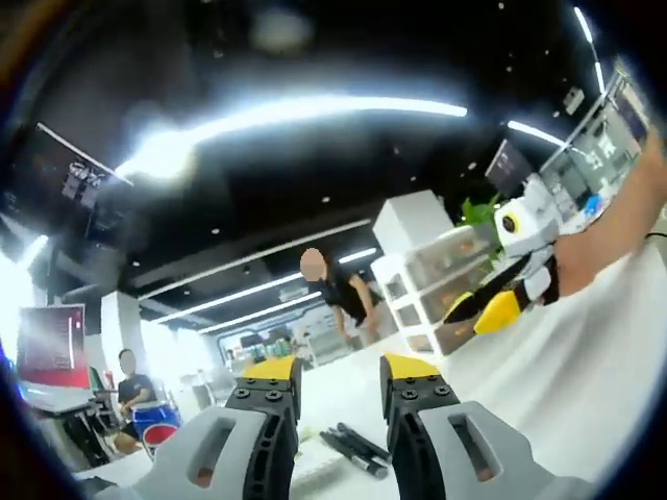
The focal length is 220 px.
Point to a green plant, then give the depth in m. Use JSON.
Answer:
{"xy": [479, 214], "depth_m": 0.670}

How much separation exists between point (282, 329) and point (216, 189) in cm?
400.4

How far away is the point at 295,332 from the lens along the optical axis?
5254 mm

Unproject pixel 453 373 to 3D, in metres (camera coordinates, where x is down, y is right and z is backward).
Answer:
(0.183, 0.177, -0.268)

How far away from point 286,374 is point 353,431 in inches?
8.31

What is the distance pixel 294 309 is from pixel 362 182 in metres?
3.712

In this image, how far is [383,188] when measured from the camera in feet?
11.613

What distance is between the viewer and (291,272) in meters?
4.913

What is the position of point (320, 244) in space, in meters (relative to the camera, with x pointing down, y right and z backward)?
(-0.189, -0.349, -4.402)

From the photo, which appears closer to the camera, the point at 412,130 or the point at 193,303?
the point at 412,130

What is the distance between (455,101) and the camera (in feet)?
7.579

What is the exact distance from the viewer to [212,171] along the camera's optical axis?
2058 millimetres

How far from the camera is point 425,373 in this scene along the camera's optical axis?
7.8 centimetres

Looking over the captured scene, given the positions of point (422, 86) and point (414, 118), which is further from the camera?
point (414, 118)

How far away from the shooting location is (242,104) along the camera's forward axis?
5.150ft

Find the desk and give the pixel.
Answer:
(584, 354)

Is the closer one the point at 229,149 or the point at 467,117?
the point at 229,149

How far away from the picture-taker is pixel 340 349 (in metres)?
2.473

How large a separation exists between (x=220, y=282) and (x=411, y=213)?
12.738 ft
